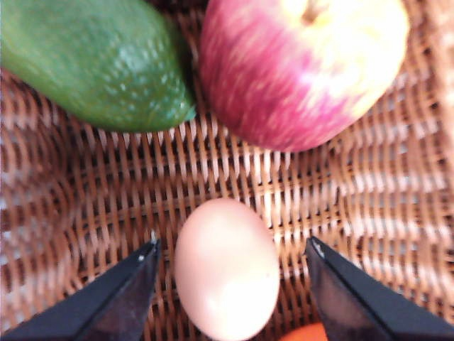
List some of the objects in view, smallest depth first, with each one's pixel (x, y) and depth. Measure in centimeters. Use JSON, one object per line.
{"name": "red apple", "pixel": [291, 75], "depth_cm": 9.3}
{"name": "green avocado", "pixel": [118, 65], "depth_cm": 10.4}
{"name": "brown egg", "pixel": [227, 273], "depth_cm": 12.1}
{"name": "brown wicker basket", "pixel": [76, 198], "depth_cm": 14.8}

